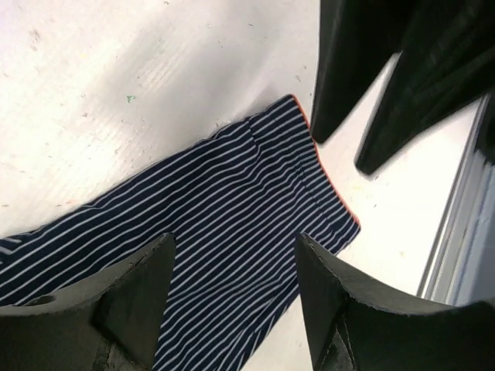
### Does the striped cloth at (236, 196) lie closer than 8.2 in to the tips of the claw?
Yes.

